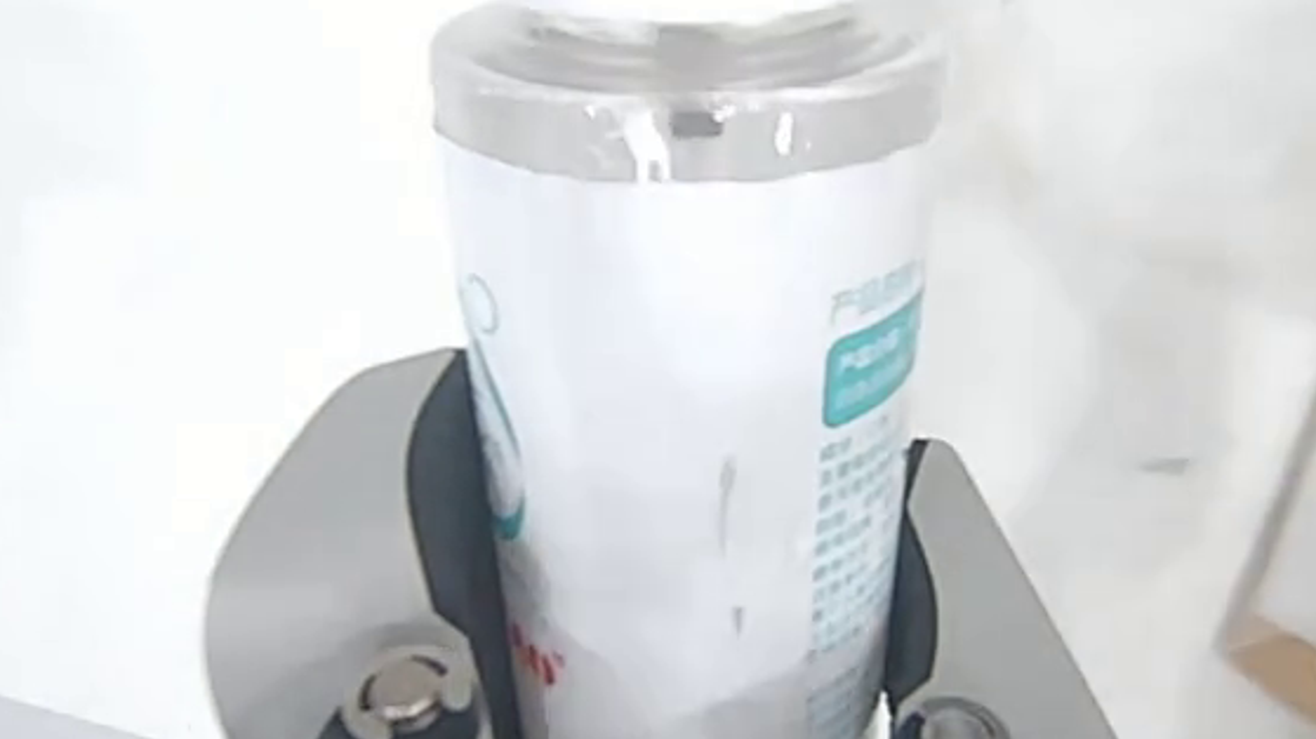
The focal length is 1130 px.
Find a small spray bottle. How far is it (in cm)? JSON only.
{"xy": [679, 128], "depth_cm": 7.7}
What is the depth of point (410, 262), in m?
0.251
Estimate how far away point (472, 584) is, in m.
0.108
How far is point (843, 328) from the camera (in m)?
0.088
